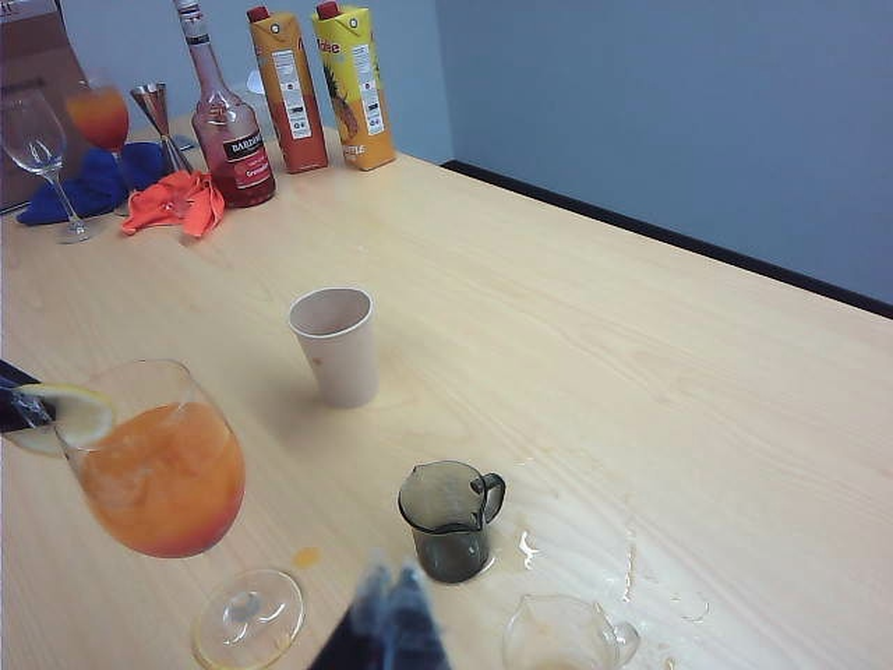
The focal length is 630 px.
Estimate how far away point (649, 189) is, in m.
2.106
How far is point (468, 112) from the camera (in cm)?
263.4
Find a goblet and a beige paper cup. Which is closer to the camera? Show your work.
Goblet: pixel (158, 482), depth ≈ 31.0 cm
Beige paper cup: pixel (336, 348), depth ≈ 52.8 cm
Comparison: 31.0 < 52.8
Closer: goblet
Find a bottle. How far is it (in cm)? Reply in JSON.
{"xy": [230, 133], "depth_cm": 91.9}
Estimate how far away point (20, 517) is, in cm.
52.3
